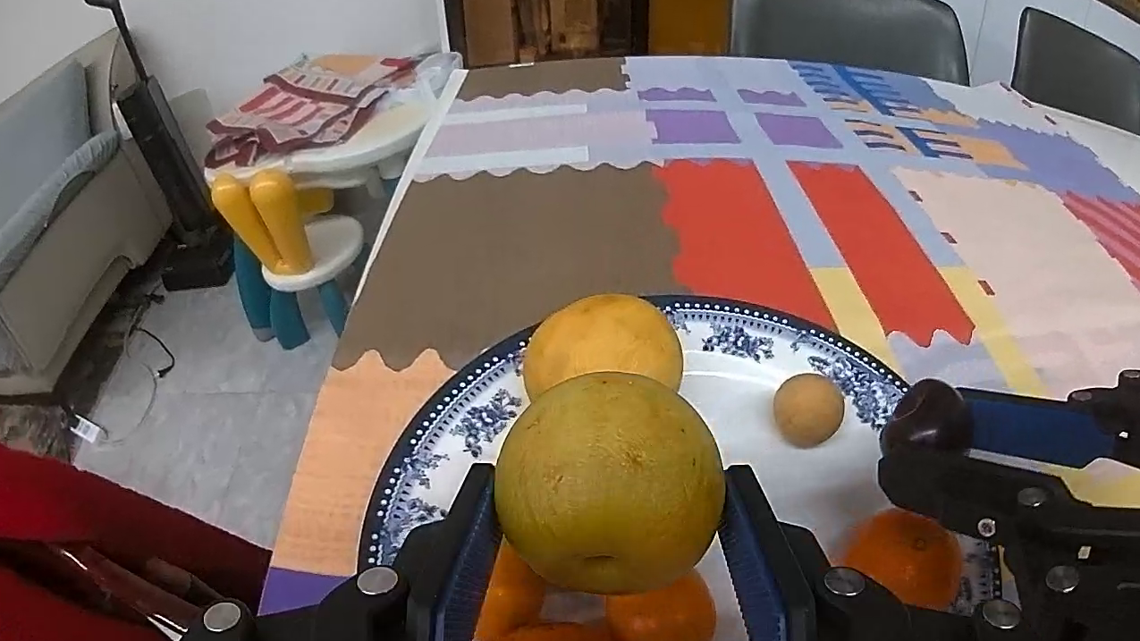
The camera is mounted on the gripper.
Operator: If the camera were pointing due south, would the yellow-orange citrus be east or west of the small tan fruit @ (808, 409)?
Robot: East.
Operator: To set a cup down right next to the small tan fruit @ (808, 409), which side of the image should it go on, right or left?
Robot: Right.
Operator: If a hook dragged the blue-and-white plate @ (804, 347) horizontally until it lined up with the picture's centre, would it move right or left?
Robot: Left.
